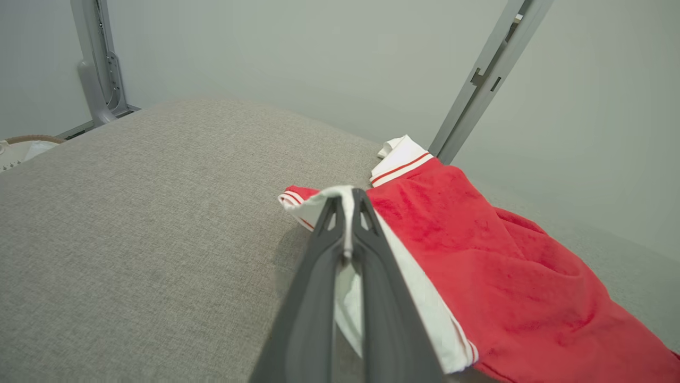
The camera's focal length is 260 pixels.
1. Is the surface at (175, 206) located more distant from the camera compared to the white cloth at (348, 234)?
Yes.
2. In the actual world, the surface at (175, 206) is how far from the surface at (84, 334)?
The surface at (175, 206) and the surface at (84, 334) sit about 110 millimeters from each other.
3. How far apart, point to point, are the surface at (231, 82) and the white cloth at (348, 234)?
A straight line from the surface at (231, 82) to the white cloth at (348, 234) would be 783 millimeters long.
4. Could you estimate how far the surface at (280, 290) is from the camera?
The z-distance from the camera to the surface at (280, 290) is 199 millimeters.
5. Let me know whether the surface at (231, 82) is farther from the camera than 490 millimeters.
Yes.
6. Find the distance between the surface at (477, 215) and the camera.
Along the camera's viewing axis, the surface at (477, 215) is 284 millimeters out.
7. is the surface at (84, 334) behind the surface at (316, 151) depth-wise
No.
